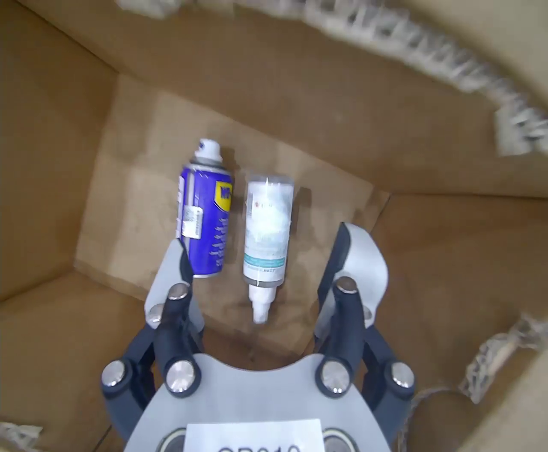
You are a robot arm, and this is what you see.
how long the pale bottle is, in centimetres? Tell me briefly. The overall length of the pale bottle works out to 13.5 cm.
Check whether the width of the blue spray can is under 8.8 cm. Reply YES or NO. YES
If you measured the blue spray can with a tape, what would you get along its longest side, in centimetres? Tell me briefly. The physical length of the blue spray can comes to roughly 11.9 cm.
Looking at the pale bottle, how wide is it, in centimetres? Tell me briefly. The pale bottle measures 3.7 cm across.
